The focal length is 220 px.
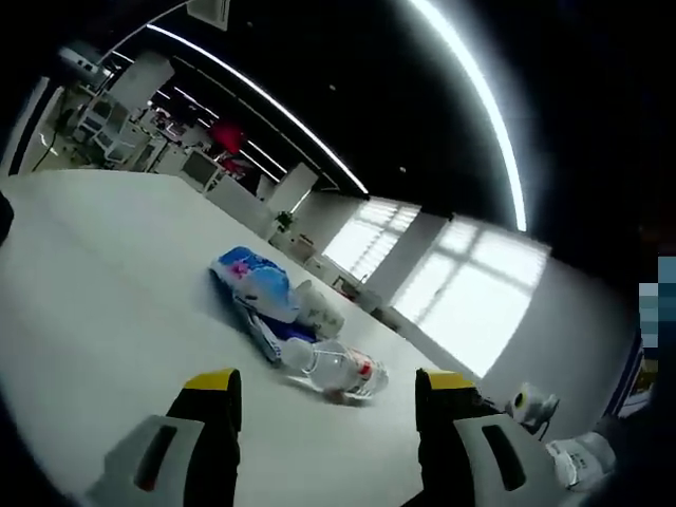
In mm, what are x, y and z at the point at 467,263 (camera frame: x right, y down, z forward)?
(1805, -65, 2637)

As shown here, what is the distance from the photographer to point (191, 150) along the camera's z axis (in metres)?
1.995

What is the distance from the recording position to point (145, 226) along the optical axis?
0.820 ft

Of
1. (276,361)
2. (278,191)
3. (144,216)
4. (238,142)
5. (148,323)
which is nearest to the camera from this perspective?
(148,323)

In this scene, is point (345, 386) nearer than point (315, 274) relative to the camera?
Yes

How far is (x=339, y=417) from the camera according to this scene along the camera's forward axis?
0.696ft

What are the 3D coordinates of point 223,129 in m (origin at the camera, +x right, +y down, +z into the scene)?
(-1.754, -2.213, 2.747)

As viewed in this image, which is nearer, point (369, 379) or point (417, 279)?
point (369, 379)

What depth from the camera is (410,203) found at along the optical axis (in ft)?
13.476

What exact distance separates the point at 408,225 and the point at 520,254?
208.7 centimetres

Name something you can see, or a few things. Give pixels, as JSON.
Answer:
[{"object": "clear bottle", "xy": [338, 369]}]

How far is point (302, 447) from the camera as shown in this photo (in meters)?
0.138

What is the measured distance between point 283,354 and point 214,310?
100mm

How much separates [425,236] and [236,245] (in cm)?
335.2

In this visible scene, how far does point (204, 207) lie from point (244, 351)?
735mm

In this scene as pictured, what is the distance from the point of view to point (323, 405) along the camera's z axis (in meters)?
0.219

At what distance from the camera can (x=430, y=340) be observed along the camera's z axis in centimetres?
243.1

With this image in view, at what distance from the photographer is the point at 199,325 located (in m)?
0.190
